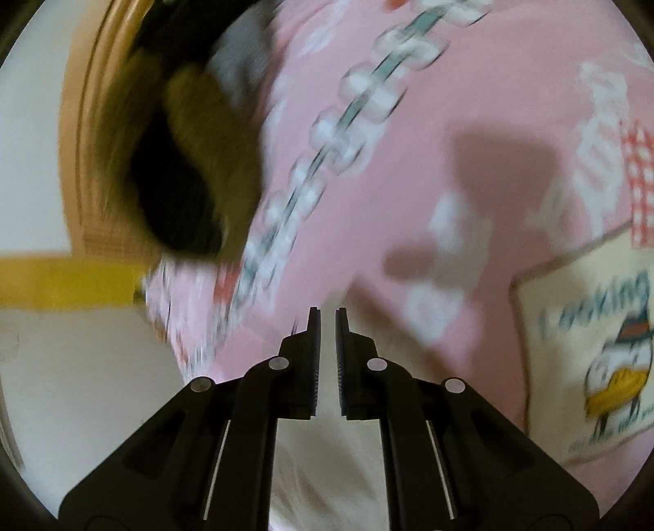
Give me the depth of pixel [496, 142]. about 12.9 cm
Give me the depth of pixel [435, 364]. about 15.9 cm
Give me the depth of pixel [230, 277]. about 38.5 cm
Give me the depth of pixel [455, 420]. about 5.3 cm
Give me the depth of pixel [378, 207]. about 19.7 cm
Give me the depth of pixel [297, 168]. about 26.7 cm
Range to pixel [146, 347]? about 144.0 cm
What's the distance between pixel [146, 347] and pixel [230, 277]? about 168.1 cm
